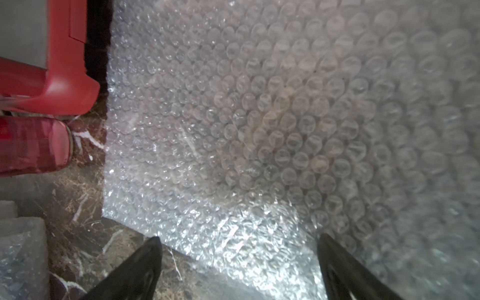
The gripper-frame vertical offset from the gripper line to the bubble wrap sheet seen at (294,120) comes out to 0.059 m up.
In the photo, the bubble wrap sheet seen at (294,120) is found to the right of the gripper.
The camera is separated from the bubble wrap sheet seen at (294,120) by 0.096 m.
